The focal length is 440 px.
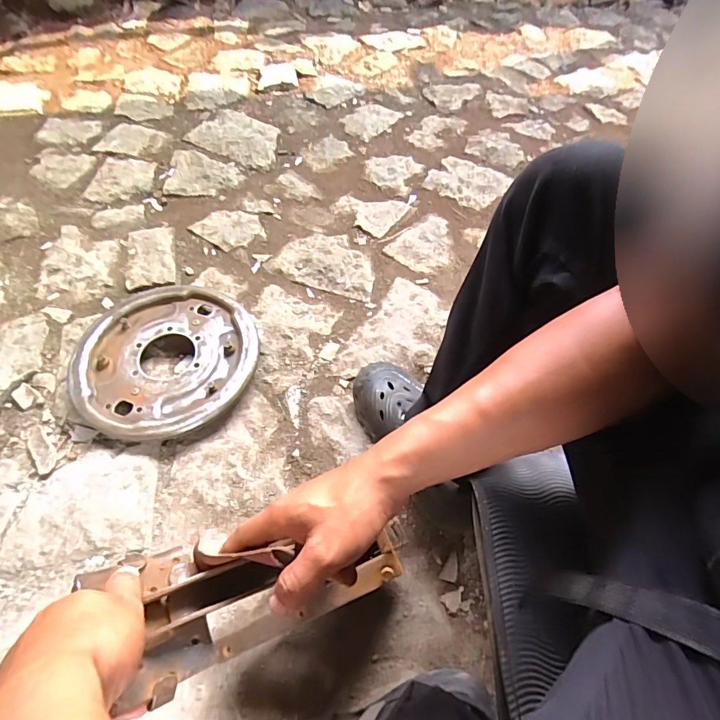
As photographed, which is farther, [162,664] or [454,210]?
[454,210]

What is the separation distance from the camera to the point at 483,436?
1.009ft

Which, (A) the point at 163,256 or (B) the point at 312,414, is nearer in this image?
(B) the point at 312,414

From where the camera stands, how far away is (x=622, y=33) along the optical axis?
1.475 metres

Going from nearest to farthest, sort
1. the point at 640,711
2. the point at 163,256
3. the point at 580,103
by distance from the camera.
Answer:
the point at 640,711 → the point at 163,256 → the point at 580,103

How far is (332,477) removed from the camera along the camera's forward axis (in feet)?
1.036

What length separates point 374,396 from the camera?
662mm

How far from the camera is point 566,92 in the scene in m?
1.301

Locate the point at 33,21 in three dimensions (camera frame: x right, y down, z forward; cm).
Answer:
(-106.5, -110.2, 142.3)

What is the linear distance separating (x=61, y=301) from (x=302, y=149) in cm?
66.4

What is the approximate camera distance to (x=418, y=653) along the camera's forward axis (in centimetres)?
53.9

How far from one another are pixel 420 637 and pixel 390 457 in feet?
1.228

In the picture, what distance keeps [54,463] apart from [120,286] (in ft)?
1.174

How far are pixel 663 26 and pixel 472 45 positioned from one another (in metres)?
0.686

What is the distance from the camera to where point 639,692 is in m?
0.226

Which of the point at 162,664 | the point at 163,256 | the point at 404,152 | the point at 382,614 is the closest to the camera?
the point at 162,664

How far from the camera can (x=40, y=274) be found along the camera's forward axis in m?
0.861

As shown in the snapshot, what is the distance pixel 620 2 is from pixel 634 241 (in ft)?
6.791

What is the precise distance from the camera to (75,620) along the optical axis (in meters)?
0.227

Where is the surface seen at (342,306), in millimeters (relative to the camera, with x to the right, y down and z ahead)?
(-34, -103, 839)

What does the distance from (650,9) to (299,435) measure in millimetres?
1984

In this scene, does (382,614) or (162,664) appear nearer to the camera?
(162,664)

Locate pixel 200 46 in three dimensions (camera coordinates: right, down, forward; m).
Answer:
(-0.500, -0.985, 1.372)
